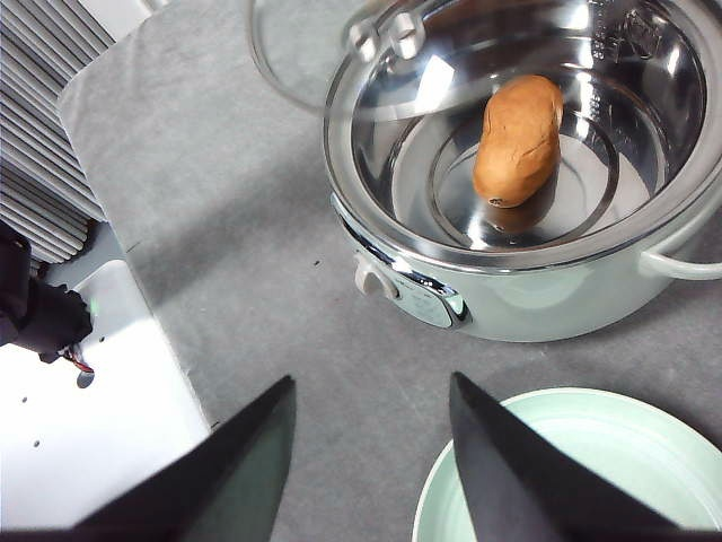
Q: What does the potato measure lengthwise?
A. 8 inches
B. 2 inches
C. 3 inches
A: C. 3 inches
Q: Set the gripper width for the potato: how wide is it? Roughly is fine.
A: 2 inches.
